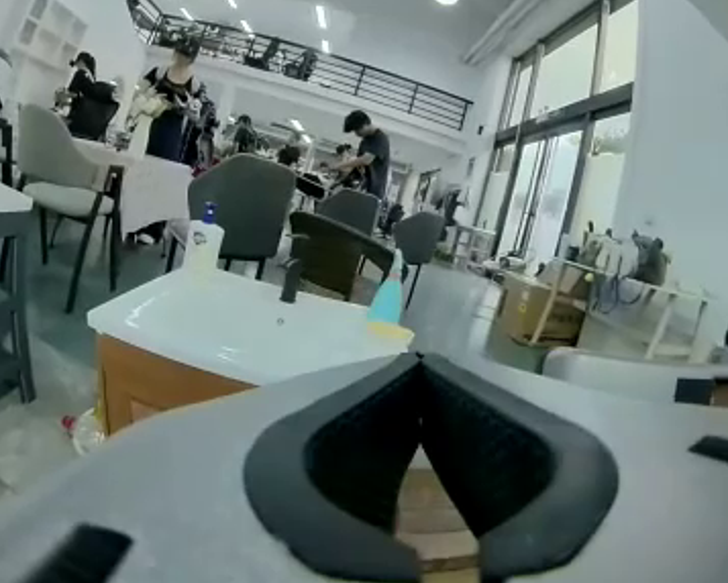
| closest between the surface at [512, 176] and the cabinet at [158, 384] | cabinet at [158, 384] |
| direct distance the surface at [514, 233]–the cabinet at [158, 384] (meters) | 4.67 |
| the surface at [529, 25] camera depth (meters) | 3.39 |
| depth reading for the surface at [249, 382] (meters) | 0.53 |
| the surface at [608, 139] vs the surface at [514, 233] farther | surface at [514, 233] |
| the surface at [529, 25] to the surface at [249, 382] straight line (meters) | 6.06 |
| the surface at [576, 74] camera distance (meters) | 2.91 |
